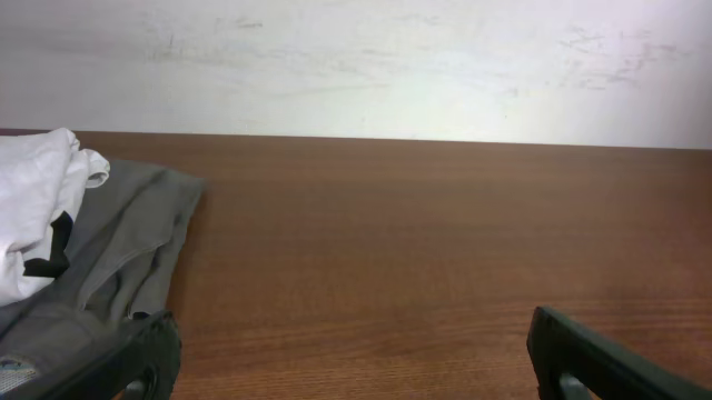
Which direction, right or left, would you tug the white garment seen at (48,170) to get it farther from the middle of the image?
left
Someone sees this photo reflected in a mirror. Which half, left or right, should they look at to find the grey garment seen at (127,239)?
right
